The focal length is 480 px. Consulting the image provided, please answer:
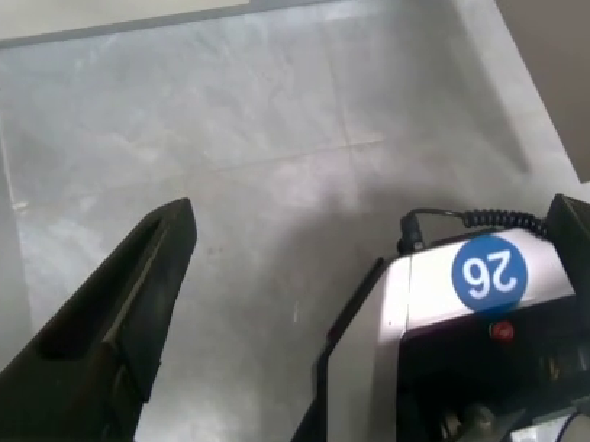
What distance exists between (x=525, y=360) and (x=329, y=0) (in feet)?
2.273

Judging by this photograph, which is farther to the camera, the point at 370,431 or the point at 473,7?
the point at 473,7

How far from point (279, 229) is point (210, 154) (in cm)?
17.4

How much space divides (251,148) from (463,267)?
1.412 feet

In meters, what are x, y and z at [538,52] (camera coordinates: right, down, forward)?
(0.389, -0.269, 0.728)

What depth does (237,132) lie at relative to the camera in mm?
836

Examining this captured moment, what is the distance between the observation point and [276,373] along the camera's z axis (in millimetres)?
793

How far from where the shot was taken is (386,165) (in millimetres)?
834

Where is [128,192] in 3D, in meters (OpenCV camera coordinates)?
(-0.276, -0.048, 0.822)

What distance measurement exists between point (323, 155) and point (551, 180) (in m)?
0.426

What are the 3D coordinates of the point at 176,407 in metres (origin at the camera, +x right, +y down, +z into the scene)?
(-0.193, 0.306, 0.783)

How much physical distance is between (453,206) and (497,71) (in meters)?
0.277

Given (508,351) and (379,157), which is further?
(379,157)

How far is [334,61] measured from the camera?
2.810 feet

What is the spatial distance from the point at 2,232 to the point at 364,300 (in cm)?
57.7

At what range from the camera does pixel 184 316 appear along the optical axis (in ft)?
2.609

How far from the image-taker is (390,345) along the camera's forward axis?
553mm

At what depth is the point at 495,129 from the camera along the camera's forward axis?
0.848 metres

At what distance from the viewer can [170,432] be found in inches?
30.68

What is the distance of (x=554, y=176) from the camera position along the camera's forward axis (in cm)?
84.1

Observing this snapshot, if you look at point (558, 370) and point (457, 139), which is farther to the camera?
point (457, 139)
